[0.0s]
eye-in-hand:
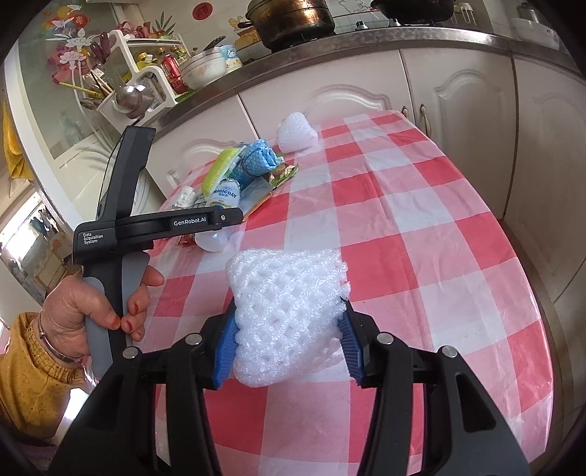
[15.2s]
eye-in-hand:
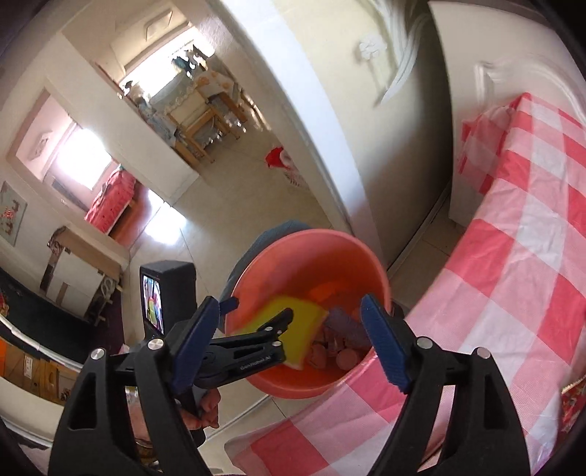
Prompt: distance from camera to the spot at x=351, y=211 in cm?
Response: 37

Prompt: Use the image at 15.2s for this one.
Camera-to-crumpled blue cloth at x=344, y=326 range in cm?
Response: 35

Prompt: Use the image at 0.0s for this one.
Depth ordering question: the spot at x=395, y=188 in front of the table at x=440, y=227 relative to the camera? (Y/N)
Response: N.

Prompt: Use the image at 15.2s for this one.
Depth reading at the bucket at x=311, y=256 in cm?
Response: 35

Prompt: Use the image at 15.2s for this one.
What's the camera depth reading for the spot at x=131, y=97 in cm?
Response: 208

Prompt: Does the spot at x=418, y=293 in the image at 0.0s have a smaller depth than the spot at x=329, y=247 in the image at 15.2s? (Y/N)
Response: Y.

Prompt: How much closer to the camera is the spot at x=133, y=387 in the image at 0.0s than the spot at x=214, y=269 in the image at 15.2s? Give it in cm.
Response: 114

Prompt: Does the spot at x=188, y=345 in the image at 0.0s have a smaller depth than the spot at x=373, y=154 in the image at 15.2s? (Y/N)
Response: Y.

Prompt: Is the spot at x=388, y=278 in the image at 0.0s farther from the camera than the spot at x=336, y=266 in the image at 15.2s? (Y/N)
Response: N.

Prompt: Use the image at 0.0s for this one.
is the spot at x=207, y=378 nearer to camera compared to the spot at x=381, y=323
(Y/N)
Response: Y.

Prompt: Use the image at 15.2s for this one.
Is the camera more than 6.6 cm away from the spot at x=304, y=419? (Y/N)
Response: Y.

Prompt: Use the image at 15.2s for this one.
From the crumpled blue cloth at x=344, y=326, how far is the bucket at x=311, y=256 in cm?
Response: 13

